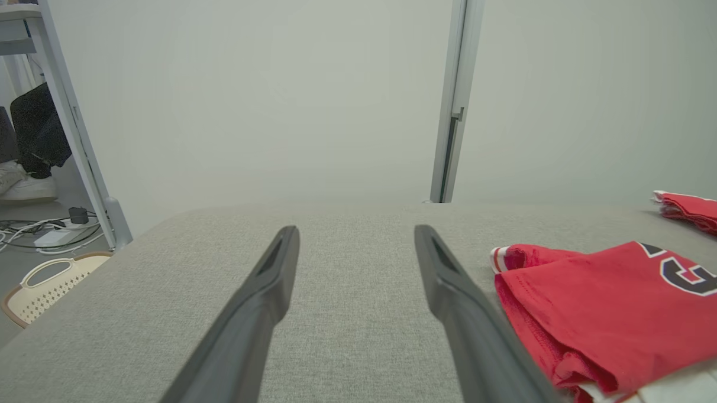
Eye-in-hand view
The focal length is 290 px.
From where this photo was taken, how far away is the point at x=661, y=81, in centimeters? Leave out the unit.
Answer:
66.3
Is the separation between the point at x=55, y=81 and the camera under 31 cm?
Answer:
No
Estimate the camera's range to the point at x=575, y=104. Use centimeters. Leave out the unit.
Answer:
70.7
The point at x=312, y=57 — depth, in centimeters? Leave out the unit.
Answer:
71.9
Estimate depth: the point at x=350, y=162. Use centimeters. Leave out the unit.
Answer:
81.6
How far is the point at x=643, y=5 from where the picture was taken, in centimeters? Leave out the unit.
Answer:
61.1
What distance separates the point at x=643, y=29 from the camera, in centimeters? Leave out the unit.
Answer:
62.8
